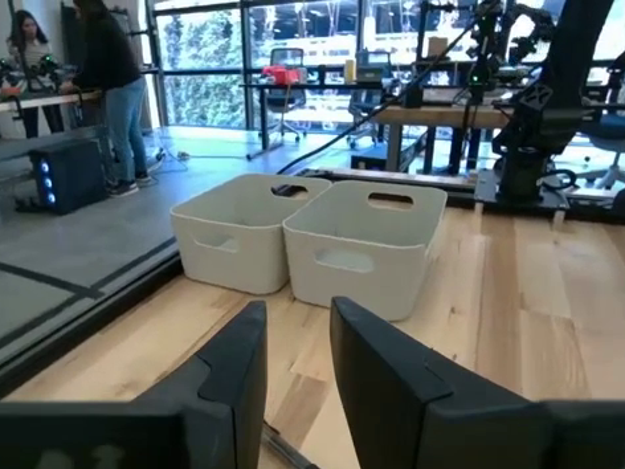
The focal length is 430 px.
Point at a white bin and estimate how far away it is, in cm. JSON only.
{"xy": [354, 259], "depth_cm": 40.8}
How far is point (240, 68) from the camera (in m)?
4.321
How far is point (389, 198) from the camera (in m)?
0.591
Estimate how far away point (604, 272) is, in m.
0.477
